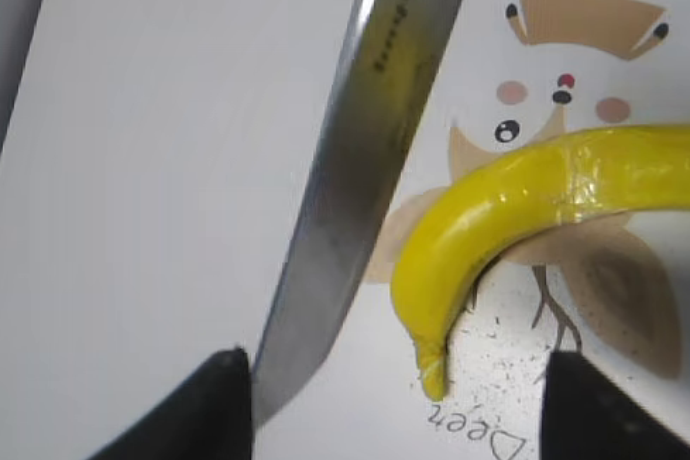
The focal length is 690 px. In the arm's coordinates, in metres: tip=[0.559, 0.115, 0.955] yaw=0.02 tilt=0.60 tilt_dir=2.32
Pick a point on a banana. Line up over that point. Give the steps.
Banana: at (562, 191)
Spot straight below the gripper: (575, 331)
Gap right in the picture ~ 0.001 m
Gap up in the picture ~ 0.056 m
Picture right, in the arm's axes = (cos(yaw), sin(yaw)) = (cos(0.02), sin(0.02)) = (1.000, 0.020)
Picture up, in the arm's axes = (-sin(yaw), cos(yaw)) = (-0.020, 1.000)
Move = gap right * picture right + gap up * picture up = 0.001 * (1.000, 0.020) + 0.056 * (-0.020, 1.000) = (0.000, 0.056) m
Goal = tip + move = (0.559, 0.115) + (0.000, 0.056) = (0.559, 0.171) m
Distance to move = sqrt(0.000**2 + 0.056**2) = 0.056 m
Lined up already (within 0.02 m)? 0.056 >= 0.02, so no
